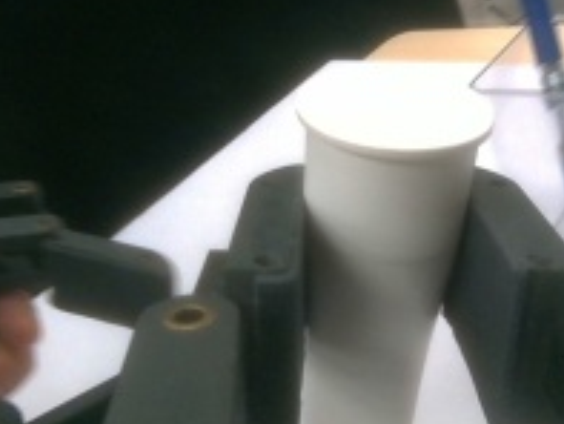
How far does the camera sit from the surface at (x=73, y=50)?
About 103.5 centimetres
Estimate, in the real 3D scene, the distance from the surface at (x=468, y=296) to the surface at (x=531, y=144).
About 18.1 centimetres
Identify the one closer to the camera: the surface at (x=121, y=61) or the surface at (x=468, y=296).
The surface at (x=468, y=296)
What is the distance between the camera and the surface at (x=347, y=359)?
About 8.8 centimetres
